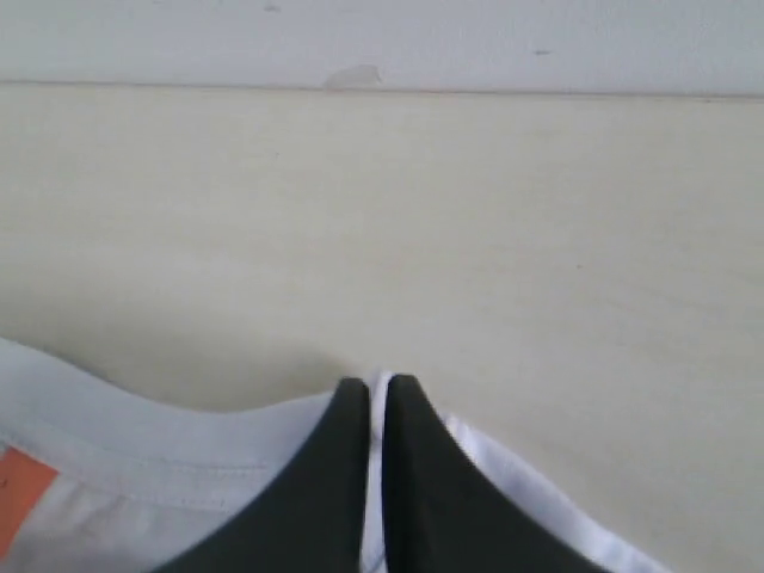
Judging by the wrist camera, the tool tip reaches alignment with the small orange neck tag seen at x=25, y=478 by moving down.
Aligning the TCP with the white T-shirt seen at x=139, y=476 requires a shift to the left.
Relative to the jaws, the side-to-side position of the small orange neck tag seen at x=25, y=478 is 94 mm to the left.
The up/down move of the end effector in its own frame that lines it up with the white T-shirt seen at x=139, y=476 is 35 mm down.
The camera sees the small orange neck tag seen at x=25, y=478 at a depth of 160 mm.
Counting only the direction the gripper points, the white T-shirt seen at x=139, y=476 is ahead of the jaw tips by 25 mm.
